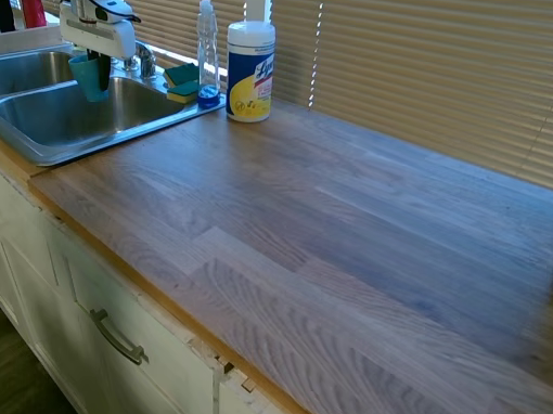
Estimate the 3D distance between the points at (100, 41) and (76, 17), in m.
0.077
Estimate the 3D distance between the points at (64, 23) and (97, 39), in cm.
10.0
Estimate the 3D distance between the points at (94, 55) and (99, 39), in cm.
5.4
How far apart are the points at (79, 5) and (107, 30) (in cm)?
6.8
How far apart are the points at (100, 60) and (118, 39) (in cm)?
10.1
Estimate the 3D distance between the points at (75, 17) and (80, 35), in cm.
3.5
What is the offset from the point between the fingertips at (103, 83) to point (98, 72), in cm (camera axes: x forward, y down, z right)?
-2.7, -2.0, -0.5
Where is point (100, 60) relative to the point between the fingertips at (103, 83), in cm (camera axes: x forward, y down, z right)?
-5.2, -4.0, 0.7
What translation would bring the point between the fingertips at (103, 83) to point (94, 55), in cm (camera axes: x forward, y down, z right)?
-4.8, -5.0, -0.6
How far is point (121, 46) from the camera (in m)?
0.851
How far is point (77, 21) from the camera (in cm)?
90.1
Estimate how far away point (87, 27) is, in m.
0.889
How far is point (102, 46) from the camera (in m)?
0.889
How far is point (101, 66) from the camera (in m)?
0.935
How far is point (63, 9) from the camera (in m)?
0.905
